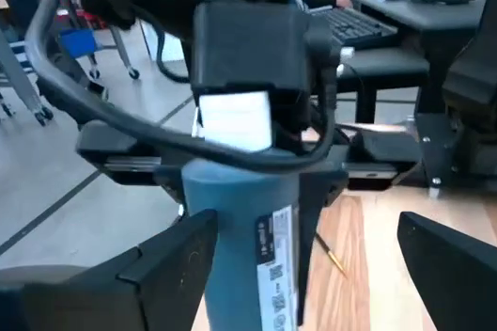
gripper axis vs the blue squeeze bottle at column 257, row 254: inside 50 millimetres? yes
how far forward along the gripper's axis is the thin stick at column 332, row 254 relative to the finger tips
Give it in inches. 7.5 inches
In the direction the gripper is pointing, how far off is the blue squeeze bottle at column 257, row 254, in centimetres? 0.8 centimetres
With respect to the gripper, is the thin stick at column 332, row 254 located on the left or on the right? right
